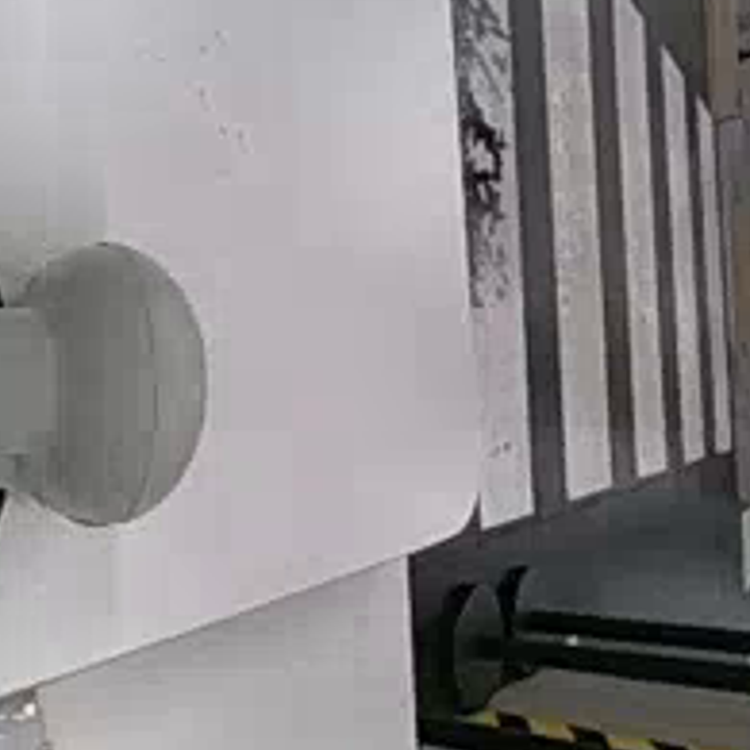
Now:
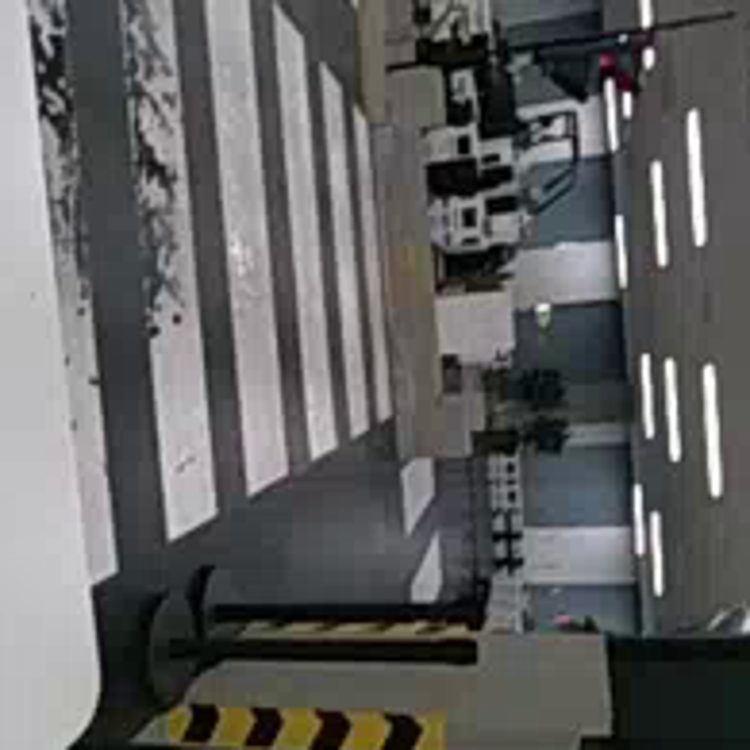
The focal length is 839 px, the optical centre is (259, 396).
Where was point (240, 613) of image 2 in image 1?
[557, 623]
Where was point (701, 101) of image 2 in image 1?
out of view
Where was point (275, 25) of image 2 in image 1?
out of view
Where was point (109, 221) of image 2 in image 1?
hidden
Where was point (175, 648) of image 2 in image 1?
[483, 646]
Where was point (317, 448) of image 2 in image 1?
[644, 466]
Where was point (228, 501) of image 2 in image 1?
[545, 503]
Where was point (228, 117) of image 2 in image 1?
[560, 89]
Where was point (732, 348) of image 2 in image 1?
out of view
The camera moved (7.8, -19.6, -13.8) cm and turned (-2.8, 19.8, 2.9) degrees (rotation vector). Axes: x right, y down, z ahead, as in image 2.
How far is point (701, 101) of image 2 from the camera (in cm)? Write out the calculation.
In image 1: out of view, so can't triangulate
Depth by eye ≈ 734.6 cm
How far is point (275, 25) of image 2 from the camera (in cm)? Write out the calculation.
In image 1: out of view, so can't triangulate
Depth by eye ≈ 402.0 cm
